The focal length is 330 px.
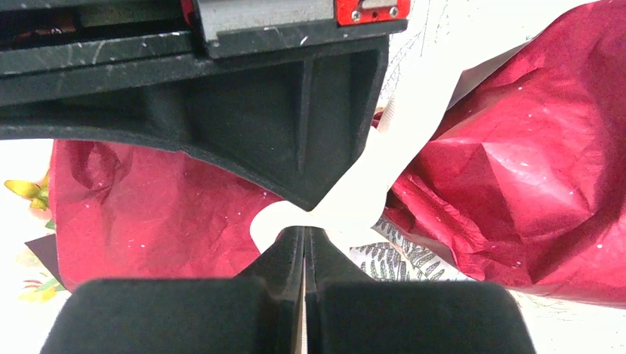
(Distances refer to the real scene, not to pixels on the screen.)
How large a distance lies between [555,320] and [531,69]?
0.12 meters

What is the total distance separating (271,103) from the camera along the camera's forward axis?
0.10 metres

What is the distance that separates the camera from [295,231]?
0.12 metres

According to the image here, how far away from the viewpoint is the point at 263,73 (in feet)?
0.30

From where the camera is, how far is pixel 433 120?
11.5cm

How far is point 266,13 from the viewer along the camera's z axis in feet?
0.21

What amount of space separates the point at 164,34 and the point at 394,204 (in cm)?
10.4

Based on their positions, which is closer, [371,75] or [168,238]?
[371,75]

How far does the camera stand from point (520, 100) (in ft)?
0.40

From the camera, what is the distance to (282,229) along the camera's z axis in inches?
4.98

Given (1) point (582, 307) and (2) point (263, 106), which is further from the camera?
(1) point (582, 307)

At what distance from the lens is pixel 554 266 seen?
0.10m

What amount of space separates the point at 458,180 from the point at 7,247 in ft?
1.11

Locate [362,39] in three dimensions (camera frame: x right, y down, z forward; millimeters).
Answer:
(12, -35, 82)

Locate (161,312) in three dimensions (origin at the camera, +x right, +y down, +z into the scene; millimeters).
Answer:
(-15, 13, 31)

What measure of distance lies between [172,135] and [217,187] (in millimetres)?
86

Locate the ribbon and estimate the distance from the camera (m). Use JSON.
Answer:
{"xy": [368, 190], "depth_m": 0.125}

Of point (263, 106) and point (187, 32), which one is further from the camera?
point (263, 106)
